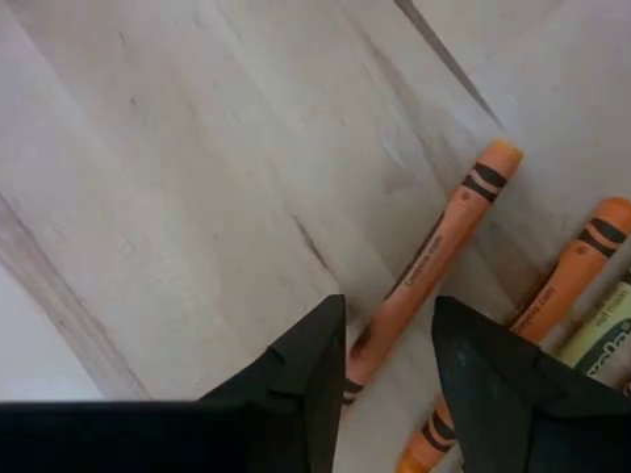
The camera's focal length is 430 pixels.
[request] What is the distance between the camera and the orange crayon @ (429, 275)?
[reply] 99 mm
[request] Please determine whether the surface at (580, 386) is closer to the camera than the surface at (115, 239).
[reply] yes
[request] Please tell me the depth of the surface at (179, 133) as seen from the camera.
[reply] 116 mm
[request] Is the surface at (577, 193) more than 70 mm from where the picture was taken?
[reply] yes
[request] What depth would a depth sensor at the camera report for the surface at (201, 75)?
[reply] 114 mm
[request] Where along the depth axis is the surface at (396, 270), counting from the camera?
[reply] 106 mm
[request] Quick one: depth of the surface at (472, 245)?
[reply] 102 mm
